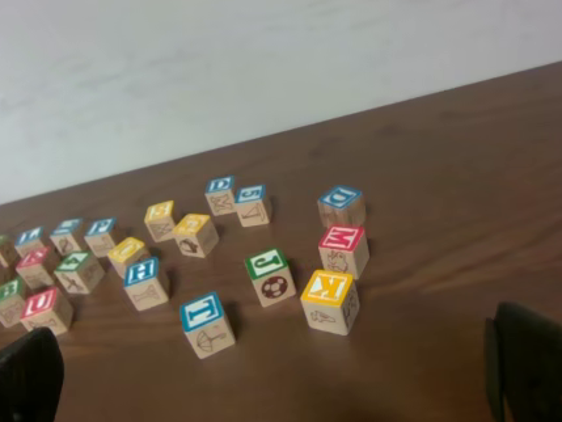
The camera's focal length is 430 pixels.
> The block at (208,333) and the small pale wooden cube at (197,237), which one is more close to the robot fingers? Answer in JSON.
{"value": "block"}
